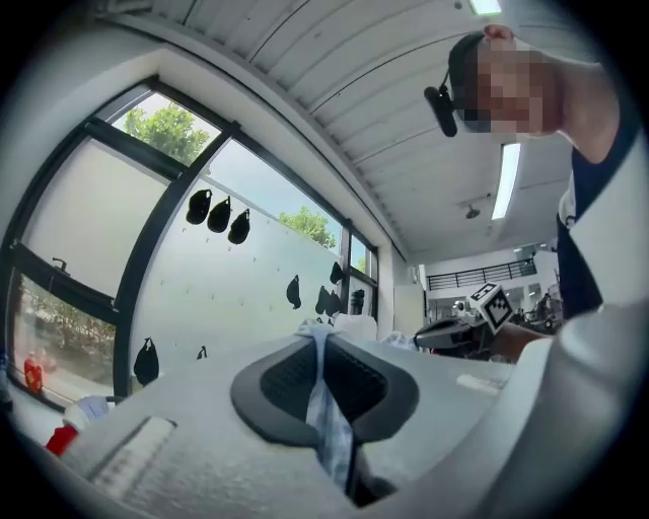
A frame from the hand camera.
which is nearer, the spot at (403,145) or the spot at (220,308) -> The spot at (220,308).
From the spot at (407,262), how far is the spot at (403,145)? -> 2.69 m.
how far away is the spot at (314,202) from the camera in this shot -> 1.67 m.
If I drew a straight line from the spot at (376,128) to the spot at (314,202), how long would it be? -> 1.00 m.
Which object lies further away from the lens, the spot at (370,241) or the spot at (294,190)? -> The spot at (370,241).
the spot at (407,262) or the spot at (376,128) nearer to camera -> The spot at (376,128).
